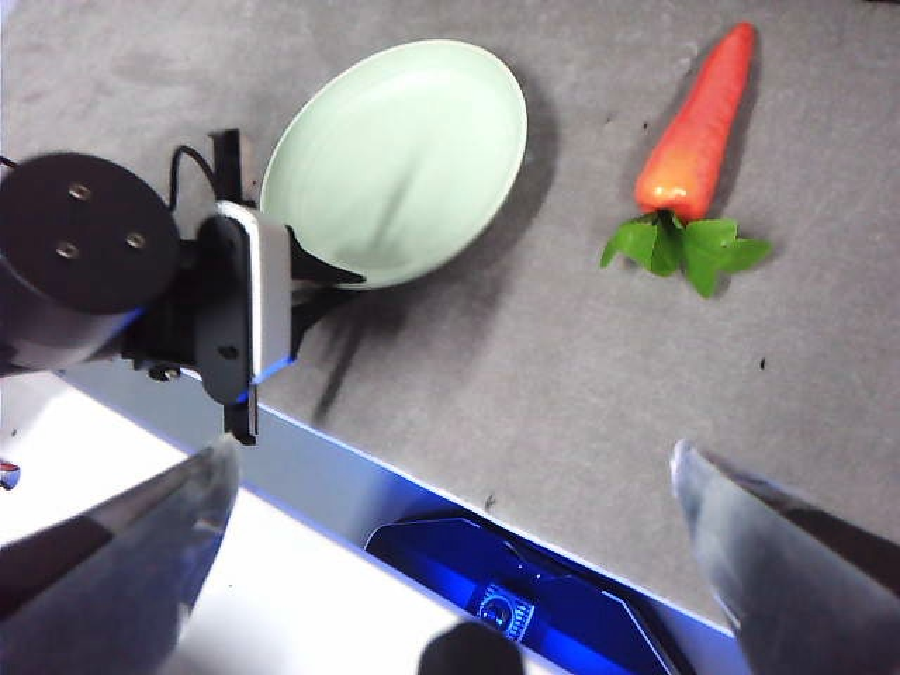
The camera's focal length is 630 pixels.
<question>Shifting the gripper to the camera's left: is that moving closer to the carrot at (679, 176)?</question>
<answer>No</answer>
<question>If the goal is to get the carrot farther from the photo's vertical midline, should I tap its right or left side?</question>
<answer>Left</answer>
